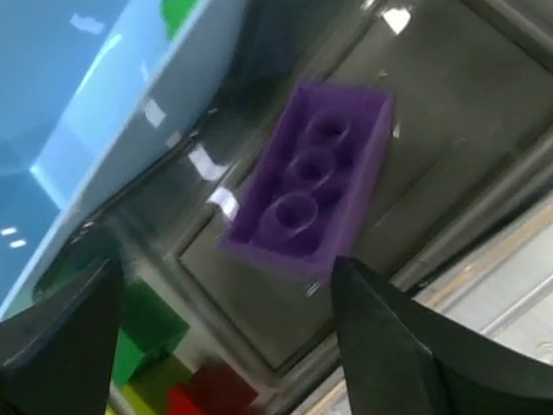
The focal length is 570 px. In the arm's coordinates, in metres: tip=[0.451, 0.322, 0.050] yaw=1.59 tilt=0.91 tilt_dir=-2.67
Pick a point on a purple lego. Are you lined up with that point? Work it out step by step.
Purple lego: pixel (313, 176)
Where the gripper would land if it went straight down: (261, 255)
Error right in the image ≈ 0.012 m
Error up in the image ≈ 0.023 m
Image right, in the arm's axes = (cos(yaw), sin(yaw)) = (cos(1.59), sin(1.59)) = (-0.019, 1.000)
Image up, in the arm's axes = (-sin(yaw), cos(yaw)) = (-1.000, -0.019)
Move = error right · image right + error up · image up = 0.012 · (-0.019, 1.000) + 0.023 · (-1.000, -0.019) = (-0.023, 0.012) m
New position = tip + move = (0.451, 0.322) + (-0.023, 0.012) = (0.428, 0.334) m
Distance to move = √((-0.023)² + 0.012²) = 0.026 m
Lined up (within 0.02 m)? 0.026 ≥ 0.02, so no
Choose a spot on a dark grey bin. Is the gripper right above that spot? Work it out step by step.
Dark grey bin: pixel (486, 94)
Where the gripper would land if it went straight down: (261, 255)
Error right in the image ≈ 0.057 m
Error up in the image ≈ 0.048 m
Image right, in the arm's axes = (cos(yaw), sin(yaw)) = (cos(1.59), sin(1.59)) = (-0.019, 1.000)
Image up, in the arm's axes = (-sin(yaw), cos(yaw)) = (-1.000, -0.019)
Move = error right · image right + error up · image up = 0.057 · (-0.019, 1.000) + 0.048 · (-1.000, -0.019) = (-0.049, 0.056) m
New position = tip + move = (0.451, 0.322) + (-0.049, 0.056) = (0.402, 0.378) m
Distance to move = √((-0.049)² + 0.056²) = 0.074 m
Lined up (within 0.02 m)? 0.074 ≥ 0.02, so no
